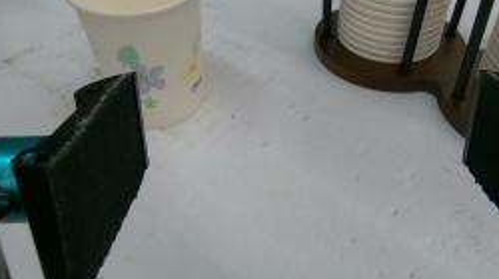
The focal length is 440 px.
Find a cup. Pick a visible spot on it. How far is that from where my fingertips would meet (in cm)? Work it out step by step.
Where the fingertips would meet: at (305, 146), depth ≈ 11.2 cm
Cup: at (142, 34), depth ≈ 21.4 cm
Forward = object depth − fingertip depth = 21.4 − 11.2 = 10.2 cm
Right of the fingertips ≈ -7.2 cm
Down from the fingertips ≈ -4.9 cm
Total distance = √(forward² + right² + down²) = √(10.2² + (-7.2)² + (-4.9)²) = 13.4 cm
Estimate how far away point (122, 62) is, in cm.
22.4
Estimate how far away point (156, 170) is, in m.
0.233
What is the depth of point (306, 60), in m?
0.311
